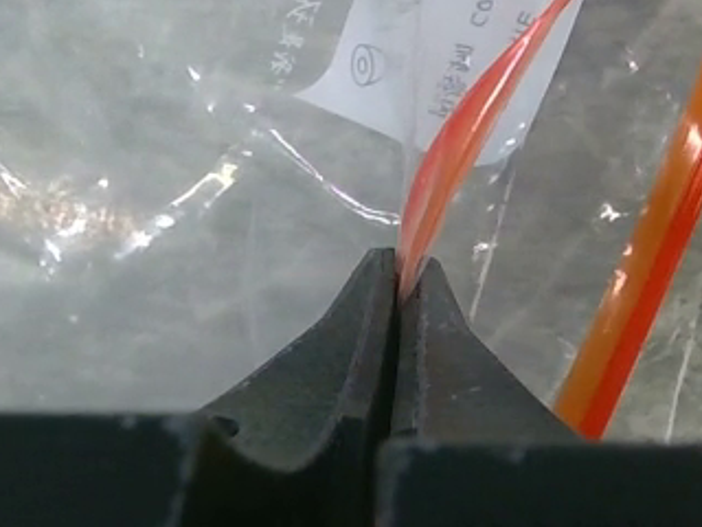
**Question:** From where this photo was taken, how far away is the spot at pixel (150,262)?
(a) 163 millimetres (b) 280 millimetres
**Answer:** b

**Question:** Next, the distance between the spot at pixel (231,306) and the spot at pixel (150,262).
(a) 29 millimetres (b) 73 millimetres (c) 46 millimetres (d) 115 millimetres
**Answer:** a

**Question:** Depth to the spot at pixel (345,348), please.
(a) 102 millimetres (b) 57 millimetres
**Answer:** a

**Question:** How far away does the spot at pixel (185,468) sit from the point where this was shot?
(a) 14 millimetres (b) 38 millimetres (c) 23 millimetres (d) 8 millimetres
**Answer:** b

